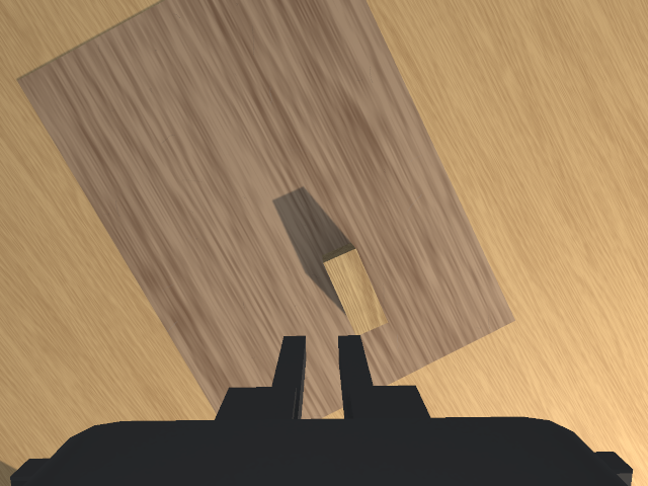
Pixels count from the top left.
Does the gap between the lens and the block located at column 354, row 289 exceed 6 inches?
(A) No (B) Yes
B
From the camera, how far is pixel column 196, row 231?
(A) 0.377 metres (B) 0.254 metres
A
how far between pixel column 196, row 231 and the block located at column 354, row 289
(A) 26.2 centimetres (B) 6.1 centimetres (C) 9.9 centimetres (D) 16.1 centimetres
D
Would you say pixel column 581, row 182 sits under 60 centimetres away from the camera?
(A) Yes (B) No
A
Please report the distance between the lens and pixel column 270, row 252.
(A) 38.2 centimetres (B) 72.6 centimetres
A
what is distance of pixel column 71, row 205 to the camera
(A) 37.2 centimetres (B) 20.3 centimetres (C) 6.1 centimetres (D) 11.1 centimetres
A
